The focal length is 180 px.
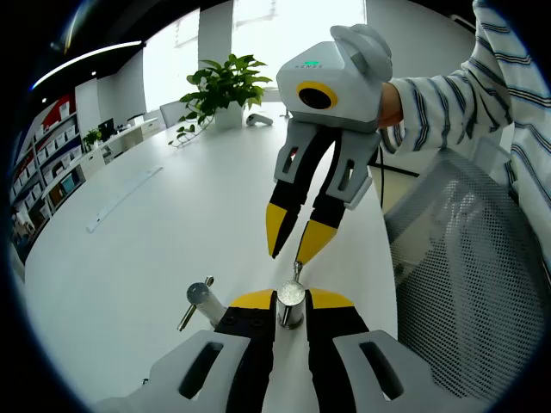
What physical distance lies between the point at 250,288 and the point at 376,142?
0.190 meters

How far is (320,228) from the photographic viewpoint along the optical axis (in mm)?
144

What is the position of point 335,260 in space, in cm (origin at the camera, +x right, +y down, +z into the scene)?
(5.9, 6.2, 21.7)

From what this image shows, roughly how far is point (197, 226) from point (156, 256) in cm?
8.4

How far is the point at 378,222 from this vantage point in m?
0.270

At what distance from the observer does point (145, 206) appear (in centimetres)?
30.0

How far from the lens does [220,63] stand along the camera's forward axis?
190.0cm

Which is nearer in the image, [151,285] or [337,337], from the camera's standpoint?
[337,337]

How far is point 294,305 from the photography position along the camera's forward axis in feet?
0.372

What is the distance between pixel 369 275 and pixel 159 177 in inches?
20.29

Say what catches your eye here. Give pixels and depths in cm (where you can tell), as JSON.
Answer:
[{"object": "cotter pin", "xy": [297, 270]}, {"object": "long white strip", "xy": [125, 198]}, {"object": "potted plant", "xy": [225, 86], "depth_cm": 62.6}]

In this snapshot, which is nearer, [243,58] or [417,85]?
[417,85]

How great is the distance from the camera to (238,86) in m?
0.660

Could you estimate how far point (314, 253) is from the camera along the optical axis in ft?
0.478

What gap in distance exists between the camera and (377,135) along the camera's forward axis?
127mm

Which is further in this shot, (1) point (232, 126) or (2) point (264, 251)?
(1) point (232, 126)

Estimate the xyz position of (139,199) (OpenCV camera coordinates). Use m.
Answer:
(-0.344, -0.027, 0.321)

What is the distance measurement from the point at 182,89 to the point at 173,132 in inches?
104.41
